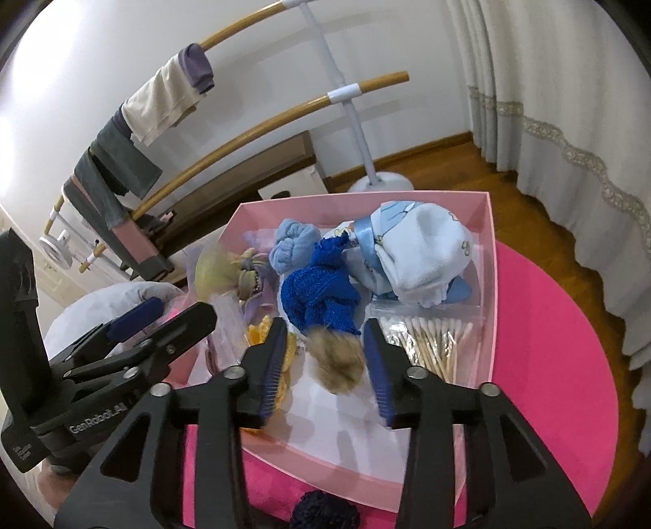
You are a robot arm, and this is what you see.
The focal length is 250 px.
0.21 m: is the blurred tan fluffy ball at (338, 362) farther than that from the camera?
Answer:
no
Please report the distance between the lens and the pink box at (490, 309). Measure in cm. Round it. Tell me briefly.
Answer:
The distance between the lens and the pink box at (490, 309) is 13 cm.
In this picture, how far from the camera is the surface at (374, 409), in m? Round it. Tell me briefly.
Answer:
The surface at (374, 409) is at a depth of 0.16 m.
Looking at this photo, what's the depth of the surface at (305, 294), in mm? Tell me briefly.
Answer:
The camera is separated from the surface at (305, 294) by 184 mm.
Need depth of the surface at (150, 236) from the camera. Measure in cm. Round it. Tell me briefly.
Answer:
The surface at (150, 236) sits 122 cm from the camera.
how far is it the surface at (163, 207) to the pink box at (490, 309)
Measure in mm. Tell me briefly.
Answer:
The distance separating the surface at (163, 207) and the pink box at (490, 309) is roughly 1806 mm.
